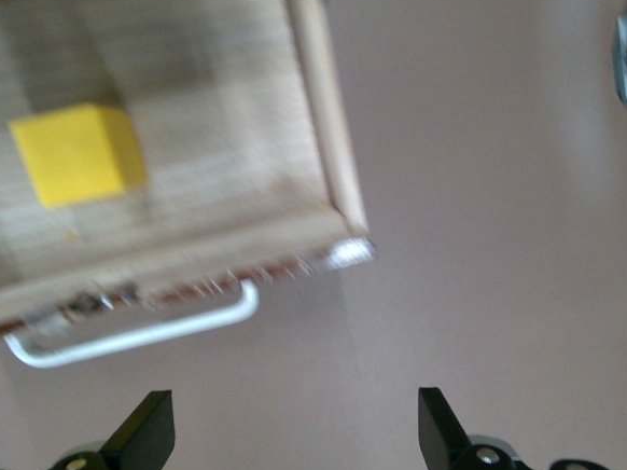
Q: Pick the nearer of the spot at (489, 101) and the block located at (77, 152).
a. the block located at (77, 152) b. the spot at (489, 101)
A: a. the block located at (77, 152)
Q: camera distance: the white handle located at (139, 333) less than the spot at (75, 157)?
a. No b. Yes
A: a. No
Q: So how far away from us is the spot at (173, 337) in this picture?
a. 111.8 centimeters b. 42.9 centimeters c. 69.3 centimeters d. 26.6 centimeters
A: b. 42.9 centimeters
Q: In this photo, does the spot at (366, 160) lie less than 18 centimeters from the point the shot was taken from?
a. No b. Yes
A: a. No
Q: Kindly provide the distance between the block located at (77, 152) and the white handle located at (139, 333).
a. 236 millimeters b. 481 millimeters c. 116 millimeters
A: a. 236 millimeters
